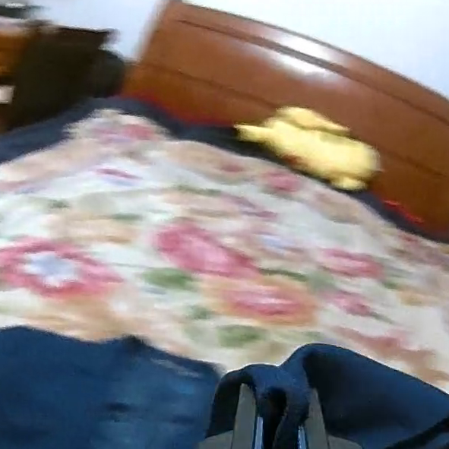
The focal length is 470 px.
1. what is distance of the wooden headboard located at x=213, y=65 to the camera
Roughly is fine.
Approximately 1.7m.
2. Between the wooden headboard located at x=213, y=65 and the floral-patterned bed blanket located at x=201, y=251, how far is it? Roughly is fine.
Approximately 1.1m.
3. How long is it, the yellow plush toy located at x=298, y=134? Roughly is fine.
Approximately 0.4m.
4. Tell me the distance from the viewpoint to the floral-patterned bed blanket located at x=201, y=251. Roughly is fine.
Approximately 1.0m.
